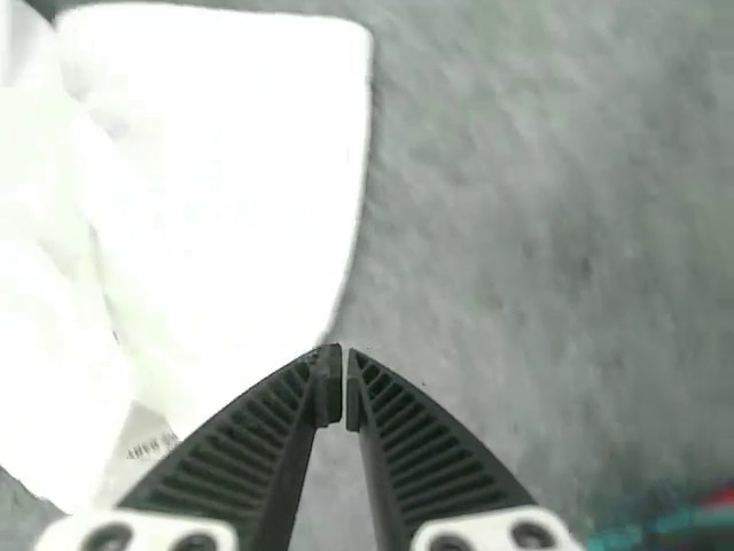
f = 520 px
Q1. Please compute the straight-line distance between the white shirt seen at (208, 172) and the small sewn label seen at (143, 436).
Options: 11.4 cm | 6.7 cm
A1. 11.4 cm

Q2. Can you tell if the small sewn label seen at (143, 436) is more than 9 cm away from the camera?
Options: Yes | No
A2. Yes

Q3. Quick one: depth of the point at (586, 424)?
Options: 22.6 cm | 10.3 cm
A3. 22.6 cm

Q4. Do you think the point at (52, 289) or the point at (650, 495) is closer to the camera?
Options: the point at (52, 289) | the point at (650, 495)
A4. the point at (52, 289)

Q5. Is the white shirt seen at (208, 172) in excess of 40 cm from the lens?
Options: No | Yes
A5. No

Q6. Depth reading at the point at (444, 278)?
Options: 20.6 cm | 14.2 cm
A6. 20.6 cm

